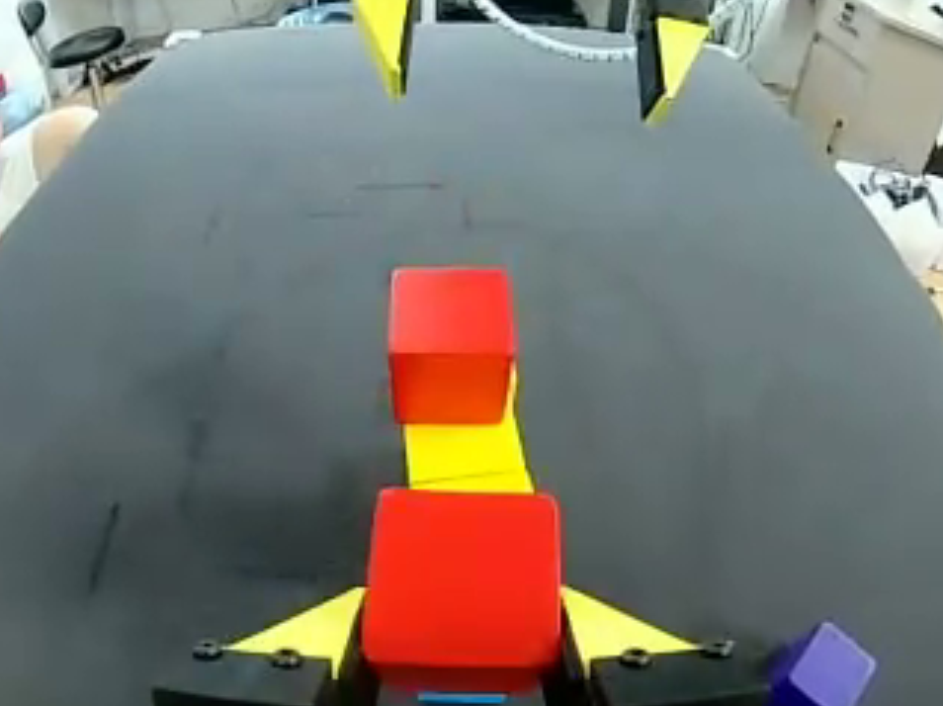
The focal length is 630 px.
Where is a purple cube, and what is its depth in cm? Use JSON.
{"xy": [822, 674], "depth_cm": 17.3}
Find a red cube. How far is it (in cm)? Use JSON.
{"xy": [452, 315], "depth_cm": 15.5}
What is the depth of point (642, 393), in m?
0.296
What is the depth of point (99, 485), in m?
0.246
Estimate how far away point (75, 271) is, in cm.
34.3
